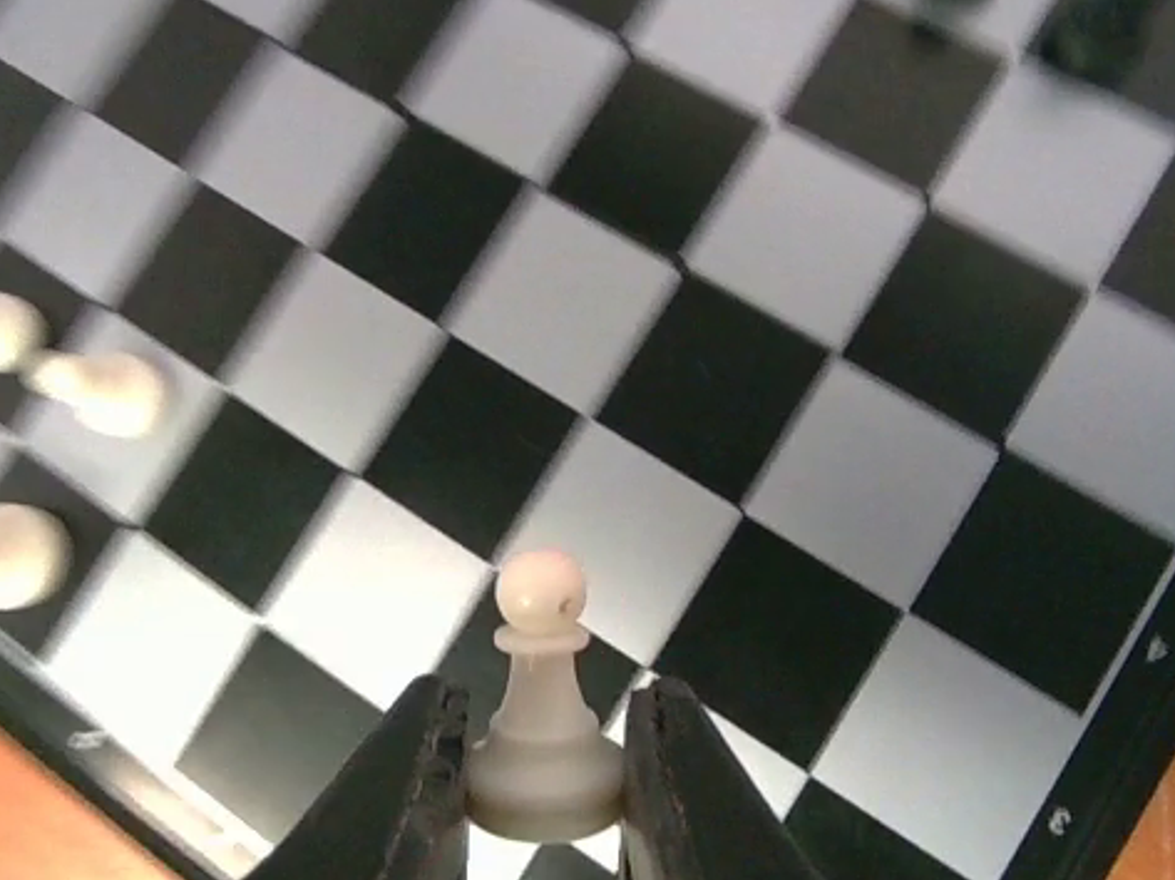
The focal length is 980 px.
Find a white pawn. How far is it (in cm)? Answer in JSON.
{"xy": [545, 771], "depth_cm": 8.3}
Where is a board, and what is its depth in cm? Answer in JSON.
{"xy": [527, 200], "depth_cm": 18.4}
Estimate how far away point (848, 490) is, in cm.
16.7
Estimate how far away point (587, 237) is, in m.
0.181
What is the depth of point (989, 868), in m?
0.154
